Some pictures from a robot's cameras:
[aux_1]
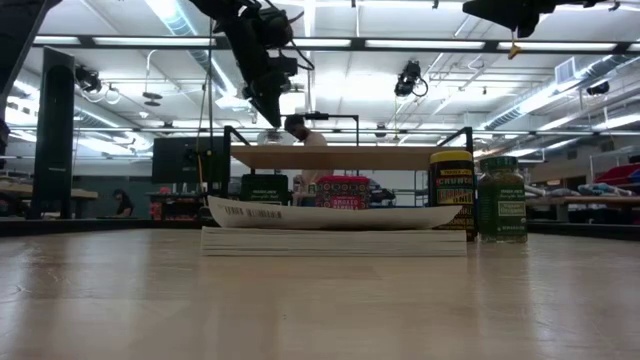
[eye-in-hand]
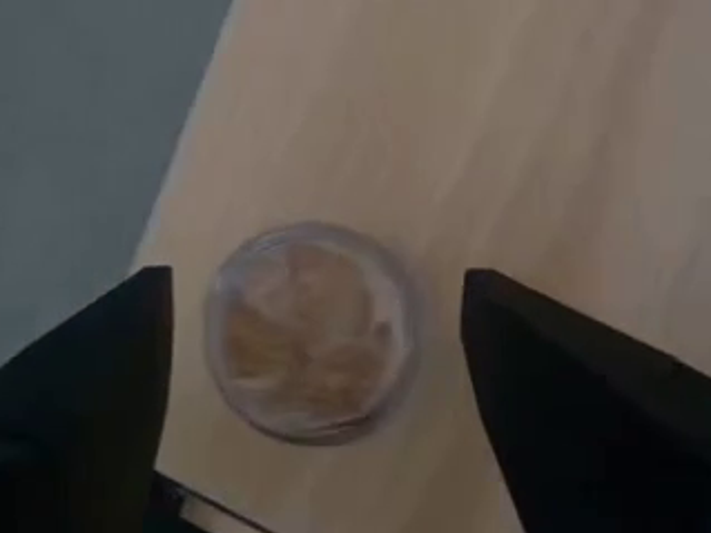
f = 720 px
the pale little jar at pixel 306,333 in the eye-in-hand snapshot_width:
5.1 cm.
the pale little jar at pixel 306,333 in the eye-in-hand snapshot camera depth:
17.3 cm.
